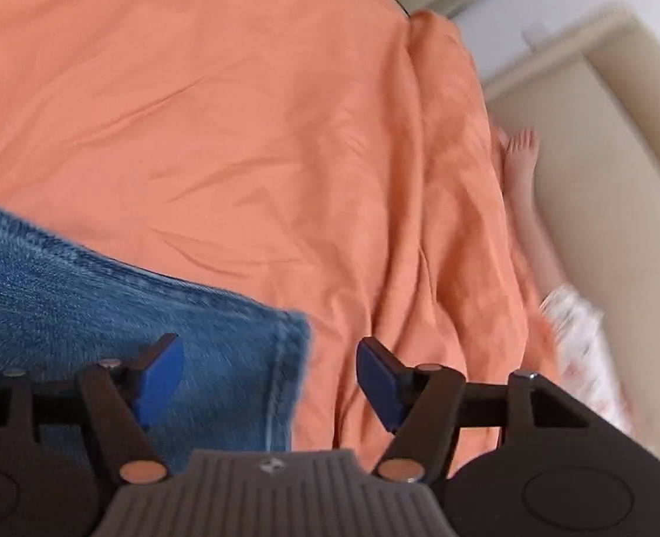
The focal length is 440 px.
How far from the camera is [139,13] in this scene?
0.194m

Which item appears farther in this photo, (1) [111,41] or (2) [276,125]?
(2) [276,125]

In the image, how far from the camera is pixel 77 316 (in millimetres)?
144

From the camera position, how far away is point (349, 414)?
0.711 ft

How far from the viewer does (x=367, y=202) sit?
268 mm

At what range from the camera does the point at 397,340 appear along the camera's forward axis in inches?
9.99

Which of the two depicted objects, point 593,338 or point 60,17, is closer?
point 60,17

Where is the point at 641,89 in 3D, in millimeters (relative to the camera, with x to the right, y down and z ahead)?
(728, -392, 754)

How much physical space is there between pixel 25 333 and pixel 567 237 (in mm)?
986

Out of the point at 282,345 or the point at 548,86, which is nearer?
the point at 282,345

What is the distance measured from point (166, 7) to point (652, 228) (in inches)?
37.69

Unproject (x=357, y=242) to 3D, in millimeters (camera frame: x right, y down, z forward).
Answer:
(16, -15, 252)

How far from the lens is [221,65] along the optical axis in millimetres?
225

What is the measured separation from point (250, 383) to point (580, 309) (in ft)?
2.226

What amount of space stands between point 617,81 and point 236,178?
101.4 centimetres

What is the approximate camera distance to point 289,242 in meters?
0.227

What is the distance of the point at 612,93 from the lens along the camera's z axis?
81.7cm

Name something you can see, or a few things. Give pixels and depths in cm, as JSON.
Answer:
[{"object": "headboard", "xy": [632, 197], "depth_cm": 76.1}]
